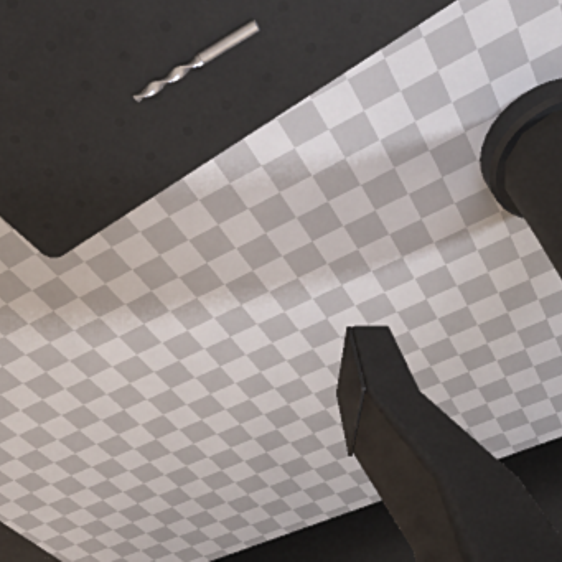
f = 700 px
Prompt: If the end effector travels 60 centimeters straight along where it's pointed, does it stop short of the spot at 233,226? (Y/N)
Response: N.

Prompt: If the end effector travels 12 centimeters straight along where it's pointed, does it stop short of the drill bit seen at 201,58? (Y/N)
Response: Y.

Prompt: If the end effector travels 10 centimeters straight along where it's pointed, does it stop short of the spot at 256,134? (Y/N)
Response: Y.

Prompt: Tell me the sideways distance I'd have to cover to line up with the spot at 256,134. (in cm) Roughly is fine. Reply in plain English.
Response: That's 4 centimeters to the right.

Prompt: Gripper needs to go left or right to reach the spot at 233,226? Reply in plain English.
Response: Should be right.

